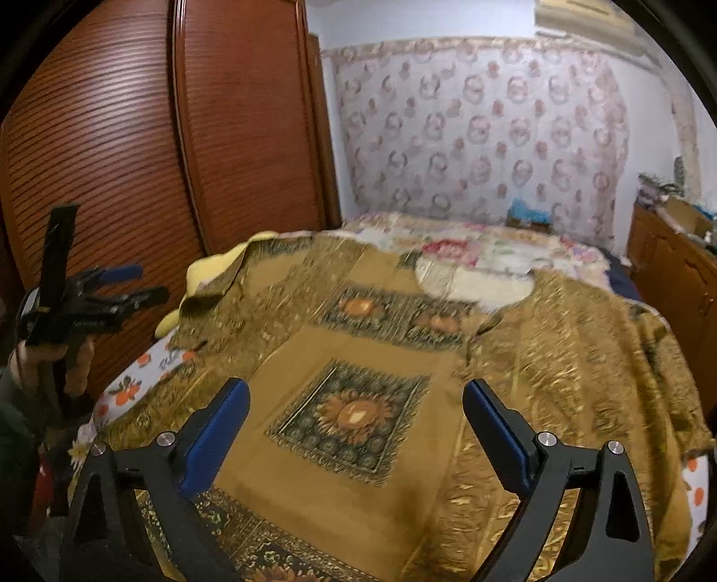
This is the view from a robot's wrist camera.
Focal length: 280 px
the point at column 261, row 538 depth value: 6 in.
sensor-to-point at column 583, row 299 distance: 12 in.
shallower of the point at column 192, row 446 and the point at column 542, row 321: The point at column 192, row 446.
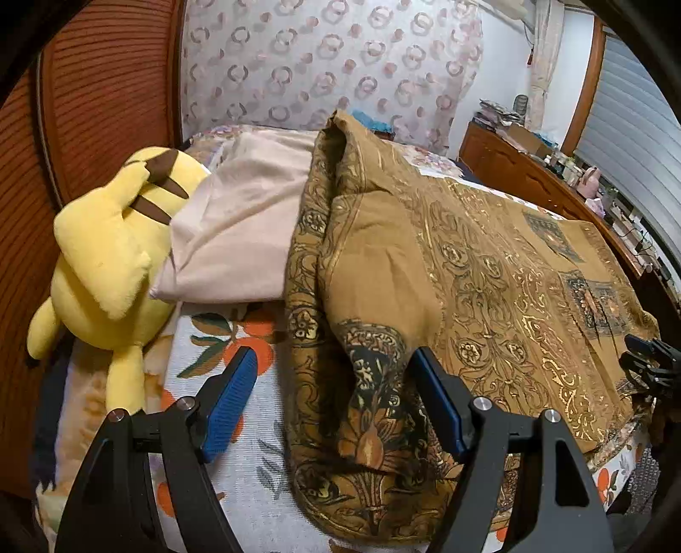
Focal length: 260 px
the point at column 284, row 123 depth value: 64 in.
sensor-to-point at column 302, row 508 distance: 3 in.
shallower of the point at column 390, row 259 and the point at column 205, row 238: The point at column 390, row 259.
